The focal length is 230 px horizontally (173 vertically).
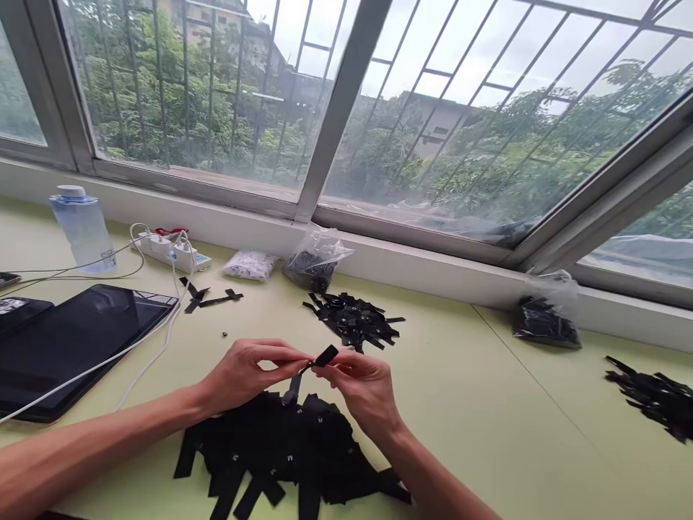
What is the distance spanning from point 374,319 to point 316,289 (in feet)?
0.53

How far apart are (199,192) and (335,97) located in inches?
18.71

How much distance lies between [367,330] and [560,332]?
1.668ft

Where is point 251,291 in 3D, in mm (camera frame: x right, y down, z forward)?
(-218, 97, 491)

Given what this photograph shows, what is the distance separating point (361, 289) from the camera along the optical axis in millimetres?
774

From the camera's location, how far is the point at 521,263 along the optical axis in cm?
81.3

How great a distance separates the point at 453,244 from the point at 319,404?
0.72 meters

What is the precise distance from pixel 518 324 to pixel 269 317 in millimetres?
660

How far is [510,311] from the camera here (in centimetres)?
78.6

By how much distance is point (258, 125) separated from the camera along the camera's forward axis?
4598 mm

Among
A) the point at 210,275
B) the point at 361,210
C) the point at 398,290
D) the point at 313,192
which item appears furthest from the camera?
the point at 361,210

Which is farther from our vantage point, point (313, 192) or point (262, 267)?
point (313, 192)

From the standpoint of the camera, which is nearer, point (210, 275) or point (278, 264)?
point (210, 275)

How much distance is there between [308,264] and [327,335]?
0.19 m

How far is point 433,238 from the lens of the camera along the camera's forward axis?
0.82m

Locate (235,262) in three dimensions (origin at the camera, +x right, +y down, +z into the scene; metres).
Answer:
(-0.276, 0.008, 0.522)

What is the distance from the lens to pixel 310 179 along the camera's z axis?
57.6 centimetres

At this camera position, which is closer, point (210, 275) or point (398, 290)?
point (210, 275)

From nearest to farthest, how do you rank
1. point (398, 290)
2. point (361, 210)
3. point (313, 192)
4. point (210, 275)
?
point (210, 275) → point (313, 192) → point (398, 290) → point (361, 210)

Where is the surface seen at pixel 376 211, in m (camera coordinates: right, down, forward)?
(0.114, -0.253, 0.926)

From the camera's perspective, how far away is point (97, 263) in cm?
37.9

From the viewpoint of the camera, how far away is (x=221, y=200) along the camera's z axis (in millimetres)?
617

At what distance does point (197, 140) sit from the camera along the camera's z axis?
3.68 meters
